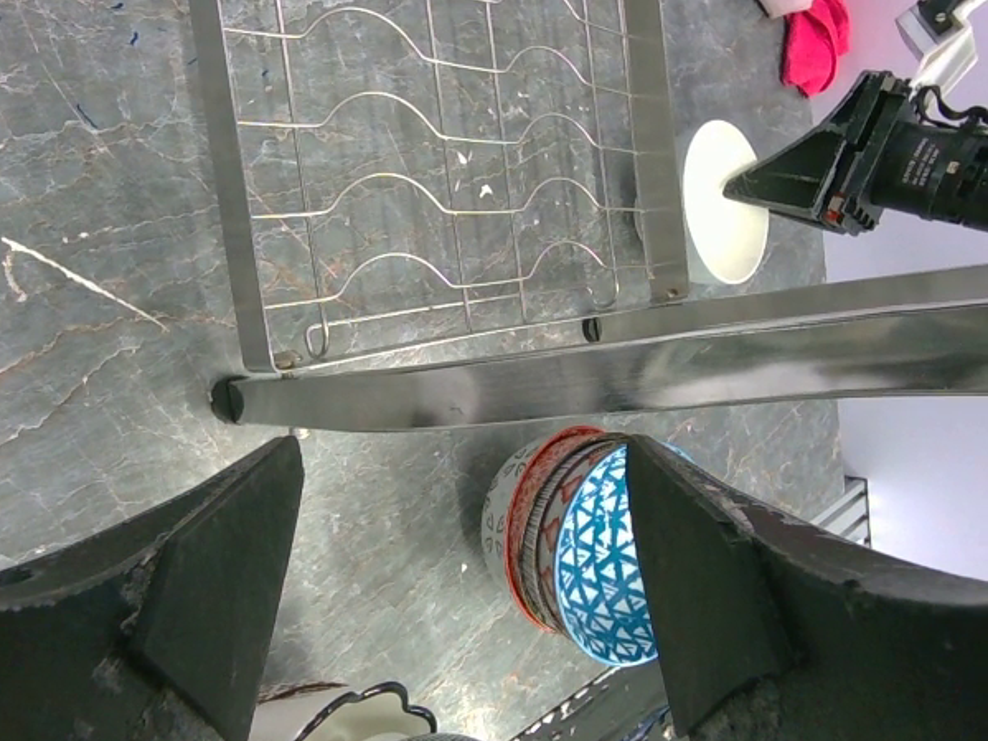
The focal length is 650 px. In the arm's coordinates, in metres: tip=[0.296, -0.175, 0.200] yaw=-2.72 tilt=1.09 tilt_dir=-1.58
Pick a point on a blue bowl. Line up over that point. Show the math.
Blue bowl: pixel (604, 614)
Spot straight below the gripper: (210, 425)
Gap right in the picture ~ 0.157 m
Gap up in the picture ~ -0.095 m
Picture right, in the arm's axes = (cos(yaw), sin(yaw)) = (cos(-2.72), sin(-2.72)) = (-0.912, -0.409)
Picture up, in the arm's axes = (-sin(yaw), cos(yaw)) = (0.409, -0.912)
Move = gap right * picture right + gap up * picture up = 0.157 * (-0.912, -0.409) + (-0.095) * (0.409, -0.912) = (-0.182, 0.022) m
New position = tip + move = (0.296, -0.175) + (-0.182, 0.022) = (0.114, -0.153) m
Length of the move = sqrt((-0.182)**2 + 0.022**2) = 0.183 m
Lined up before the move (within 0.02 m)? 0.183 >= 0.02, so no
